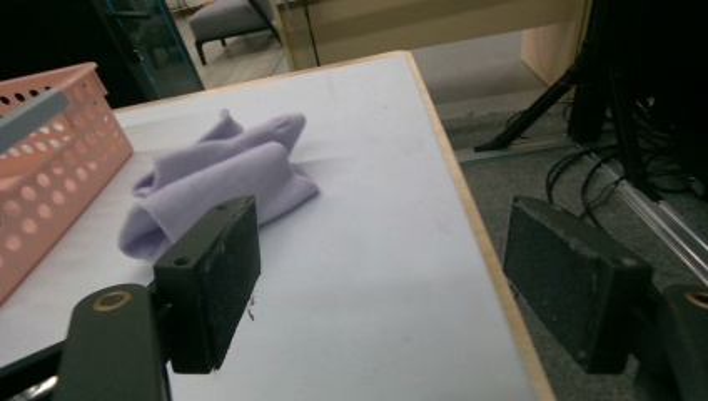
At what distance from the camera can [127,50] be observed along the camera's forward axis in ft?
4.606

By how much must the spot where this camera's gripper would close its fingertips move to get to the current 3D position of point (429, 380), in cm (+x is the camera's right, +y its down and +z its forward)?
(1.9, 5.8, 1.8)

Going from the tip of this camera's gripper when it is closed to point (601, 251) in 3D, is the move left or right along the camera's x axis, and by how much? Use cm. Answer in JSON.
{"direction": "right", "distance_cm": 3.8}

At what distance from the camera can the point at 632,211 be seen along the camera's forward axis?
98.3cm

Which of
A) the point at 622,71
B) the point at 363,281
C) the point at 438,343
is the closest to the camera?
the point at 438,343

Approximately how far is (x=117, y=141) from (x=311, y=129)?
0.179 metres

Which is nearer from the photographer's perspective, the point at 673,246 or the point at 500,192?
the point at 673,246

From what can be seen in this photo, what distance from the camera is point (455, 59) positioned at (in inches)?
83.94

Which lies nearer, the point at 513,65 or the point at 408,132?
the point at 408,132

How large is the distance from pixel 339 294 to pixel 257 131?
131 millimetres

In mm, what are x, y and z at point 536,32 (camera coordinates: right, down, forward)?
(873, -796, 1714)

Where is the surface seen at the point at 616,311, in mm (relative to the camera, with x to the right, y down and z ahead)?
(48, 20, 65)

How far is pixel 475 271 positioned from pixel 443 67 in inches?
83.27

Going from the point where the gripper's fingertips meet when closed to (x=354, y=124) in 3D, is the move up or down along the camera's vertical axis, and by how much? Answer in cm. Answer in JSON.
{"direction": "up", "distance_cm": 6.8}

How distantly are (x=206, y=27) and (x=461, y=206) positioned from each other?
340.4cm

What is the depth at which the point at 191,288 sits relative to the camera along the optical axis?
0.068 meters

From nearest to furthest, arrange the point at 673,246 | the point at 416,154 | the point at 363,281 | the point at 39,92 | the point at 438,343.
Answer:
the point at 438,343, the point at 363,281, the point at 416,154, the point at 39,92, the point at 673,246

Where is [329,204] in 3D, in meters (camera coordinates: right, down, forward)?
(-0.014, 0.003, 0.223)

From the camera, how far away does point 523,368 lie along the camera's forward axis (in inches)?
4.96

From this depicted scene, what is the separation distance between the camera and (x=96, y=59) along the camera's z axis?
133.4 cm

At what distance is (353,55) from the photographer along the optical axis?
4.902 feet

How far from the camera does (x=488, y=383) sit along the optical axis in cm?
12.5

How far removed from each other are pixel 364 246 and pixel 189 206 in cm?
9.7

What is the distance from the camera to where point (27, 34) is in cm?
121.6

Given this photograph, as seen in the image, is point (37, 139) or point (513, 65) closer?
point (37, 139)

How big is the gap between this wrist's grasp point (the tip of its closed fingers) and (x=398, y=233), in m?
0.081

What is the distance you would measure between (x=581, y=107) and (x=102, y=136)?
4.317 ft
